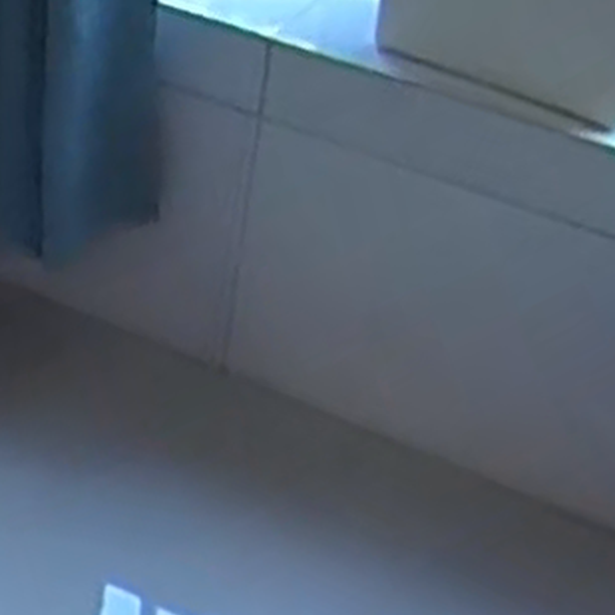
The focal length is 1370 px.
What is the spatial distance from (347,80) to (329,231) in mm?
174

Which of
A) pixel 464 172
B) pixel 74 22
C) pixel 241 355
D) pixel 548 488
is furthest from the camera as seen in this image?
pixel 548 488

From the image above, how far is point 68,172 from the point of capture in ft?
3.593

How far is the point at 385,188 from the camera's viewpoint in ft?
4.094

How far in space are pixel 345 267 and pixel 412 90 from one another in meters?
0.247

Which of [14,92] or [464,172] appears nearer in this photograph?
[14,92]

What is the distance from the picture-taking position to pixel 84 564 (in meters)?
1.822

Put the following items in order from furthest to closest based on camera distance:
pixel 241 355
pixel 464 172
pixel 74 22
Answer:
pixel 241 355 > pixel 464 172 > pixel 74 22

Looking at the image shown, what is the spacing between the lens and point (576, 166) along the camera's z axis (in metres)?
1.091

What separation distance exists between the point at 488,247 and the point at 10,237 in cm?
43.1

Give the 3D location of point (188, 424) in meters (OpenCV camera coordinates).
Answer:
(-0.131, 0.129, 1.507)

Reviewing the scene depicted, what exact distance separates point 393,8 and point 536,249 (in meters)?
0.256

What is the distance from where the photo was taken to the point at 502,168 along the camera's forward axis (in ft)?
3.762

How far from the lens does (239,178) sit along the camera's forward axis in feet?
3.991

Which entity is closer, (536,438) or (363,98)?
(363,98)

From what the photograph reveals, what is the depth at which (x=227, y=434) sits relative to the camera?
1.509 meters

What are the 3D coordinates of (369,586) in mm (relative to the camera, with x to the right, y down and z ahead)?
(69, 315, 1574)

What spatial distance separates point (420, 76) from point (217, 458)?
60.1 cm

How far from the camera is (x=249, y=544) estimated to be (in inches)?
65.42

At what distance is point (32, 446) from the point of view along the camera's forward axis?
167.2 cm

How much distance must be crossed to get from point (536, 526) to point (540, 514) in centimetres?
2.5

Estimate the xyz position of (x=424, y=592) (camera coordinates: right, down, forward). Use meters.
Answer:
(0.126, 0.308, 1.510)

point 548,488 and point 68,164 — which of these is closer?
point 68,164
